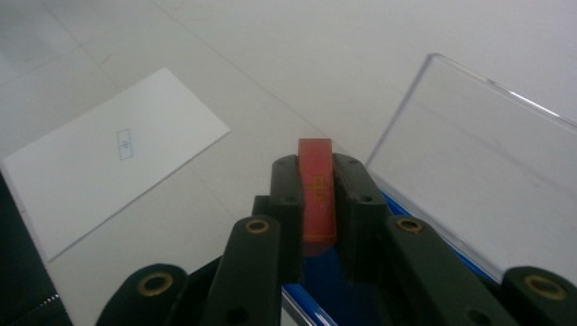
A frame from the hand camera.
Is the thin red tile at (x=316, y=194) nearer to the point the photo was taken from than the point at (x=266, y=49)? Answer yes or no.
Yes
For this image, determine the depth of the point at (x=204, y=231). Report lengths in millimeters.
About 193 mm
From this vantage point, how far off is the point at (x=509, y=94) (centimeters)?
About 23.8 cm
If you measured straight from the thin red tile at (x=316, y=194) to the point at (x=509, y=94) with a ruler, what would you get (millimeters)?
About 233 mm
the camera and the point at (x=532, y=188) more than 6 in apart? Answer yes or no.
Yes
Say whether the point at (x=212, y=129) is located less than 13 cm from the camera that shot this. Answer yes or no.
No
